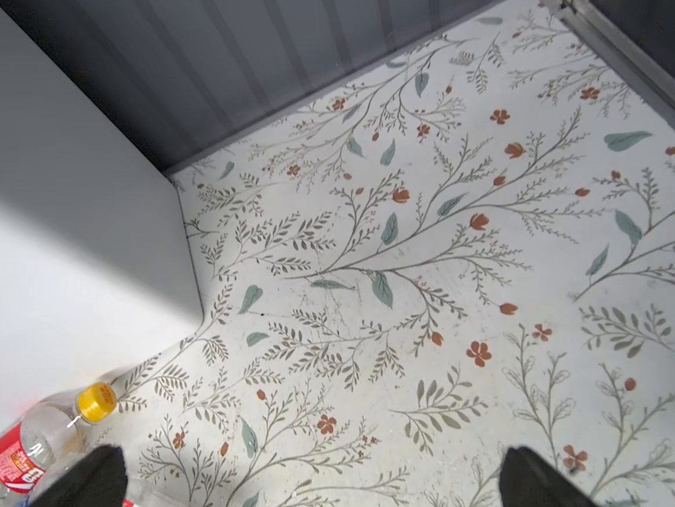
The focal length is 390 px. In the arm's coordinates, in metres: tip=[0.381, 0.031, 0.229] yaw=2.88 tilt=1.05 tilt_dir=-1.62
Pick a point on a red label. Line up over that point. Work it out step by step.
Red label: pixel (15, 469)
Going straight down, the gripper lands at: (417, 487)
Gap right in the picture ≈ -0.324 m
Gap up in the picture ≈ 0.014 m
Picture right, in the arm's axes = (cos(yaw), sin(yaw)) = (cos(2.88), sin(2.88)) = (-0.966, 0.259)
Picture up, in the arm's axes = (-sin(yaw), cos(yaw)) = (-0.259, -0.966)
Move = gap right × picture right + gap up × picture up = -0.324 × (-0.966, 0.259) + 0.014 × (-0.259, -0.966) = (0.309, -0.097) m
New position = tip + move = (0.381, 0.031) + (0.309, -0.097) = (0.690, -0.066) m
Distance to move = √(0.309² + (-0.097)²) = 0.324 m
Already lined up (within 0.02 m)? 0.324 ≥ 0.02, so no
